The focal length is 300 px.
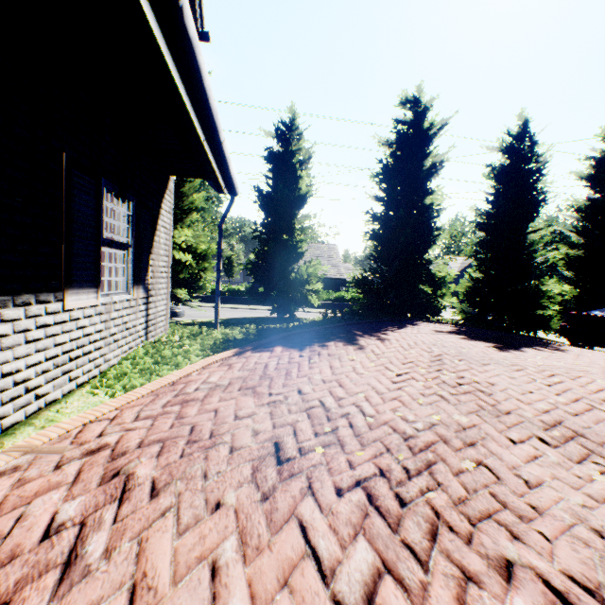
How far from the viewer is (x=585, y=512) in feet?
6.59

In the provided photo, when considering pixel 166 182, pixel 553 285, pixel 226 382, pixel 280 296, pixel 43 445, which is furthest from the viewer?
pixel 553 285

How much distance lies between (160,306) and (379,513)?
5.74m

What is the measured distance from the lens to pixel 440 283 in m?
12.9

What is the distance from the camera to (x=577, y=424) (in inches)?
125

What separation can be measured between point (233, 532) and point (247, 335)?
199 inches

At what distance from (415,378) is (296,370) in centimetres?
174

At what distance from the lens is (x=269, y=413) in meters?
3.16

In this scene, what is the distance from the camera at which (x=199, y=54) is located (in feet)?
8.59

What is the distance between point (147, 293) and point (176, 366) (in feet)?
5.61

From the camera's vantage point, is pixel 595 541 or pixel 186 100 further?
pixel 186 100

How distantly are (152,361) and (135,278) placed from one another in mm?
1463

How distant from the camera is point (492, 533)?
5.98 ft

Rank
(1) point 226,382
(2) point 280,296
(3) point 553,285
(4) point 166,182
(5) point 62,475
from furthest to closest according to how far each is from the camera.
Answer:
(3) point 553,285
(2) point 280,296
(4) point 166,182
(1) point 226,382
(5) point 62,475

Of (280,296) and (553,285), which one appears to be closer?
(280,296)

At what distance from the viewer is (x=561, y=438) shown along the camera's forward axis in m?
2.91

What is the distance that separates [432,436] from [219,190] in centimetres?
599

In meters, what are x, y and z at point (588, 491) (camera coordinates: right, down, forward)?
(2.09, 1.38, 2.21)

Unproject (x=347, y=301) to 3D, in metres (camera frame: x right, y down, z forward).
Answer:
(4.84, -0.15, 32.62)

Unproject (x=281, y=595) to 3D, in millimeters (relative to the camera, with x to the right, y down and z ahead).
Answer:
(-99, 1364, 1410)

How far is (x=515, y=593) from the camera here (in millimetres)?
1478

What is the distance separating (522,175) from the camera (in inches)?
529

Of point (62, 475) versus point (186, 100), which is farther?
point (186, 100)
